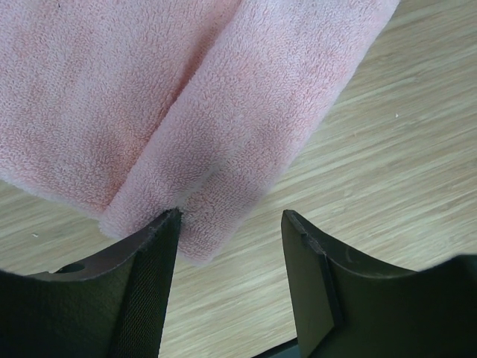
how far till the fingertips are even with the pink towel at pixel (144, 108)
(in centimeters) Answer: Roughly 3.7 cm ahead of the tips.
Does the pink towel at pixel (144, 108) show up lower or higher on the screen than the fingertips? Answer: The pink towel at pixel (144, 108) is higher in the image.
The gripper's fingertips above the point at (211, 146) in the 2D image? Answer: No.
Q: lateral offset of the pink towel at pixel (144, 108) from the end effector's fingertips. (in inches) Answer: About 1.7 in left, I think.
